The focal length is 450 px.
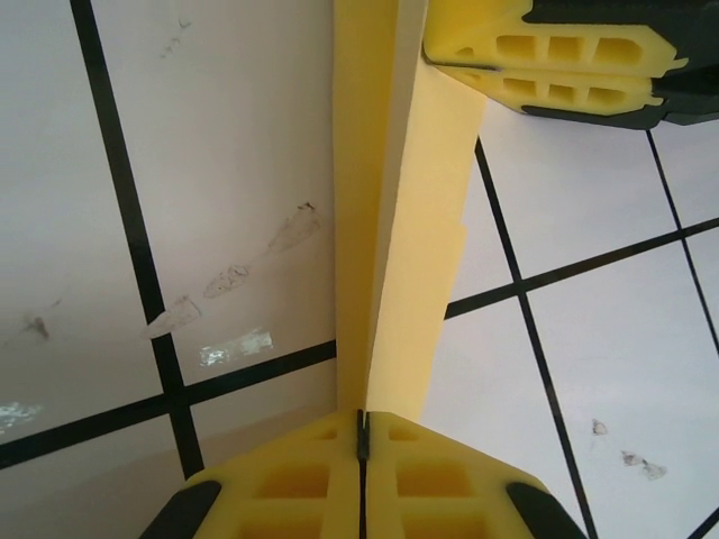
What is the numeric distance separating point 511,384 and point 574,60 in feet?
0.286

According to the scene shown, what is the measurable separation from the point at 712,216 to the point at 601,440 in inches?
5.05

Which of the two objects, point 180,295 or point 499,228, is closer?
point 180,295

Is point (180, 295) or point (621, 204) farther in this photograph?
point (621, 204)

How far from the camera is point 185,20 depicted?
0.102 meters

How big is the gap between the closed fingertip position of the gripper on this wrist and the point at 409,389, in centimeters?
2.2

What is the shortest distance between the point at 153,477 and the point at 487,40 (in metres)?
0.125

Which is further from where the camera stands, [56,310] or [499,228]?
[499,228]

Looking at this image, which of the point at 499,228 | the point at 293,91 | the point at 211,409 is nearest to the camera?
the point at 211,409

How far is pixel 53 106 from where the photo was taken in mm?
87

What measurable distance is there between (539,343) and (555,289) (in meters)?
0.020

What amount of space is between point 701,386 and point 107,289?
204 millimetres

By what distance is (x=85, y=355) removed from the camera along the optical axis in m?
0.082

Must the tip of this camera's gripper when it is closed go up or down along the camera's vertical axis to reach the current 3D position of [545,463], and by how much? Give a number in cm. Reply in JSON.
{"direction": "down", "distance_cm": 2.1}

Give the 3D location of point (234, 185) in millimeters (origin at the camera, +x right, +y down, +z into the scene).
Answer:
(-28, -20, 101)

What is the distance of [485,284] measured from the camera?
129 millimetres

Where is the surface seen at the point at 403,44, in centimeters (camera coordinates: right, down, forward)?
(1.3, -6.3, 12.3)

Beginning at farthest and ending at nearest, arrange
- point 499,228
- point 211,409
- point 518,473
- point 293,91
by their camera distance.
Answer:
point 499,228 → point 293,91 → point 211,409 → point 518,473

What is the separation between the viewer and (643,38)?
9.6 centimetres

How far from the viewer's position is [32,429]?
0.076 meters

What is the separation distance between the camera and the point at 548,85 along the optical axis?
12.7 cm

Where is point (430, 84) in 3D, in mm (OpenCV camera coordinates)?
(21, -54, 128)

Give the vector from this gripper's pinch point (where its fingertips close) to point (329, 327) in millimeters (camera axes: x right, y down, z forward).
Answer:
(-8, -21, 11)

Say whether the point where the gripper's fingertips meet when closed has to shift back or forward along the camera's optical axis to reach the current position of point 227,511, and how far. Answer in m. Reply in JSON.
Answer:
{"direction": "back", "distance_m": 0.036}

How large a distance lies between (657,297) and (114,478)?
0.183 metres

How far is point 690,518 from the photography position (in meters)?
0.152

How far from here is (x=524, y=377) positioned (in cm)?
12.9
